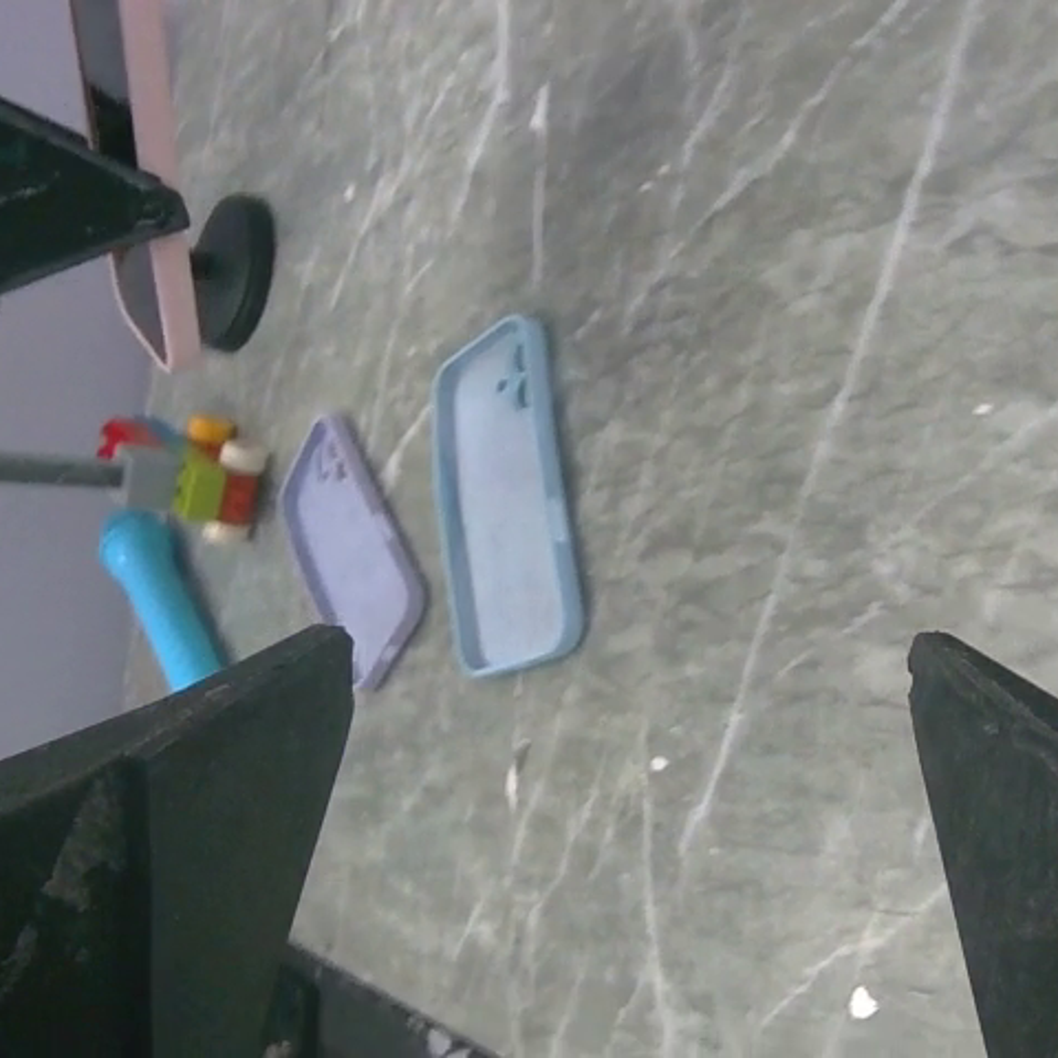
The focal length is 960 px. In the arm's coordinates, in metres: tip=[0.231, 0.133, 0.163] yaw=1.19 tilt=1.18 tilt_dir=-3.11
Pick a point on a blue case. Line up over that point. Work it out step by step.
Blue case: at (505, 530)
Spot straight below the gripper: (1044, 651)
Offset right in the image ≈ -0.234 m
Offset up in the image ≈ 0.055 m
Image right, in the arm's axes = (cos(yaw), sin(yaw)) = (cos(1.19), sin(1.19)) = (0.372, 0.928)
Image up, in the arm's axes = (-sin(yaw), cos(yaw)) = (-0.928, 0.372)
Move = offset right × image right + offset up × image up = -0.234 × (0.372, 0.928) + 0.055 × (-0.928, 0.372) = (-0.138, -0.197) m
New position = tip + move = (0.231, 0.133) + (-0.138, -0.197) = (0.093, -0.064) m
Length of the move = √((-0.138)² + (-0.197)²) = 0.241 m
Lined up to begin with (within 0.02 m)? 0.241 ≥ 0.02, so no
